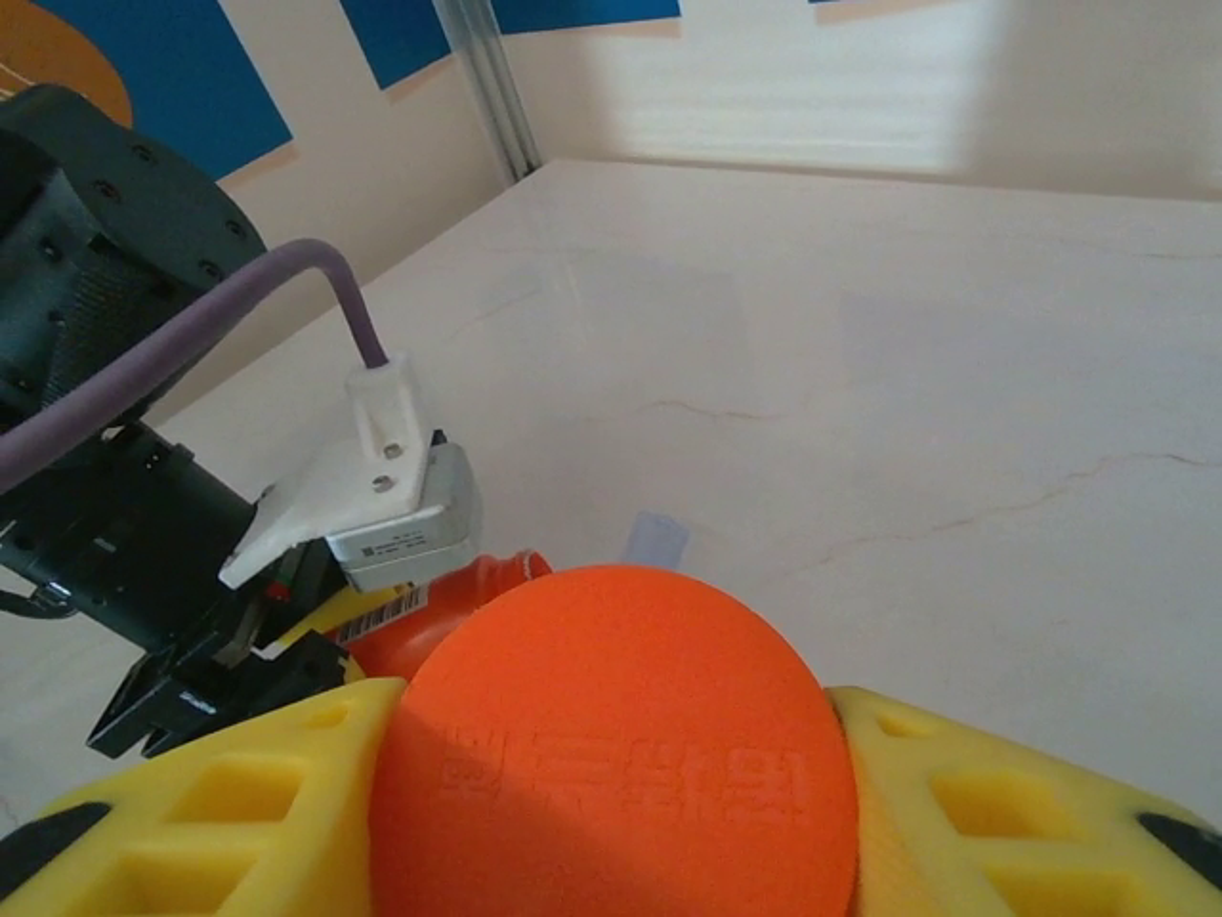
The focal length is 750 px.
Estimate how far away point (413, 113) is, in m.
0.80
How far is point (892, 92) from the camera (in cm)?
56.5
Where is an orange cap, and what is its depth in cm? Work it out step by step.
Location: (617, 746)
Edge pixels: (384, 742), (844, 742)
Span in pixels = 844 − 384 = 460 px
Physical span ≈ 4.7 cm
Distance from the camera = focal length × physical span / span in pixels = 750 × 4.7 / 460 = 7.7 cm
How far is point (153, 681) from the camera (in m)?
0.22
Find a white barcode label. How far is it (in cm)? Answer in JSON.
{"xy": [384, 616], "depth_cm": 25.2}
